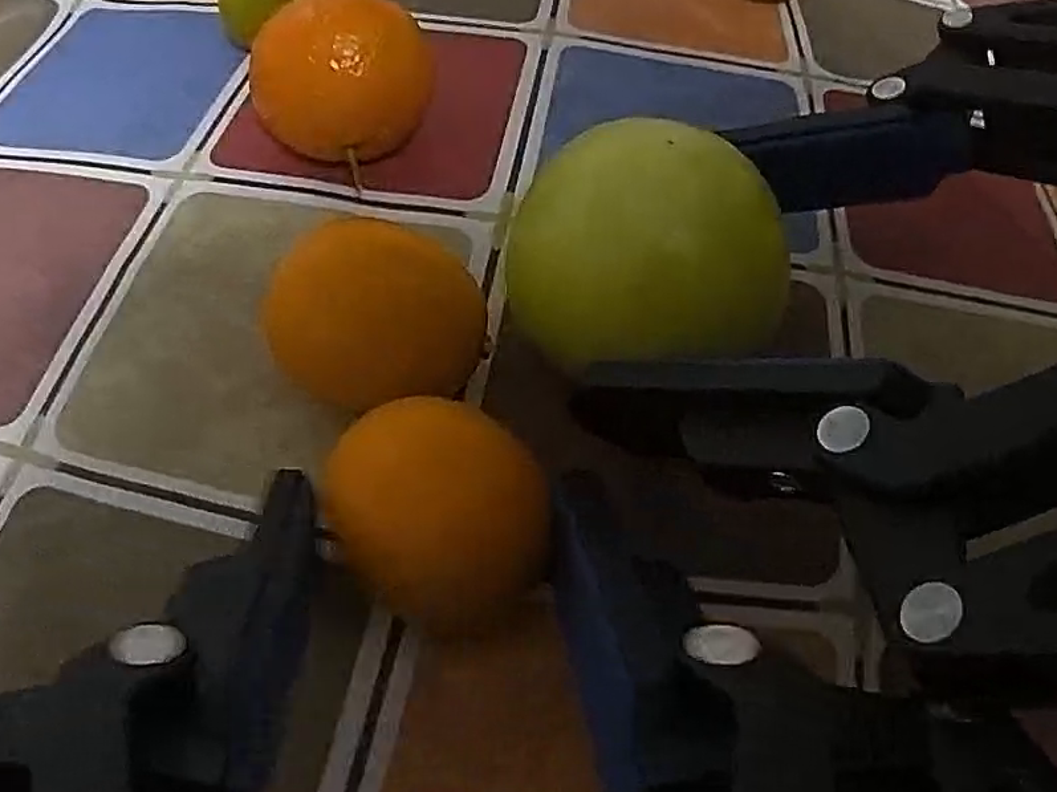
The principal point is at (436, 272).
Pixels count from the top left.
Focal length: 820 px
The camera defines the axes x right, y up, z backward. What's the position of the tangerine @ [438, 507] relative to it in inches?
(0.0, -1.1, -4.1)
